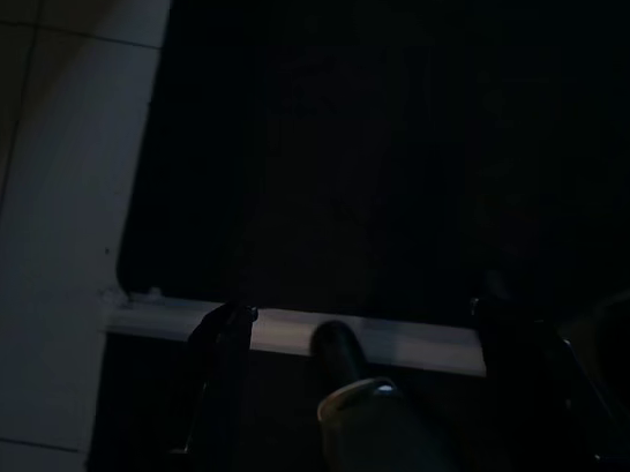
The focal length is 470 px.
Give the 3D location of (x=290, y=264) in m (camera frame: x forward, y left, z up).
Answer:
(0.652, 0.034, -0.040)

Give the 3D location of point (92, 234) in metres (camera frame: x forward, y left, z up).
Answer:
(0.649, 0.305, 0.002)

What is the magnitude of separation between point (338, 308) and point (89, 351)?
1.123ft

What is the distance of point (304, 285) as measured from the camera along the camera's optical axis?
2.120ft

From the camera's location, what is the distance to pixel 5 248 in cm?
65.0

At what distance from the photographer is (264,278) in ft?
2.125

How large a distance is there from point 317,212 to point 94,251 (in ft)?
1.026

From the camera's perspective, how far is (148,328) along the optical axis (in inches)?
24.95

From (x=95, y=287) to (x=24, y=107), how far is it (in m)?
0.288

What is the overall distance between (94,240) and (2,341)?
18.2cm

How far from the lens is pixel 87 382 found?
0.629 m

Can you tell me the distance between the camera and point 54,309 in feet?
2.090

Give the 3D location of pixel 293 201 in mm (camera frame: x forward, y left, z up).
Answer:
(665, 29, 49)

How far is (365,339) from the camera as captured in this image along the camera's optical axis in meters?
0.634

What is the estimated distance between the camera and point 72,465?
0.621 m

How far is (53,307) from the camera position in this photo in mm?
638

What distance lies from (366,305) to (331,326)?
0.056 meters

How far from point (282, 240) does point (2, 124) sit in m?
0.441
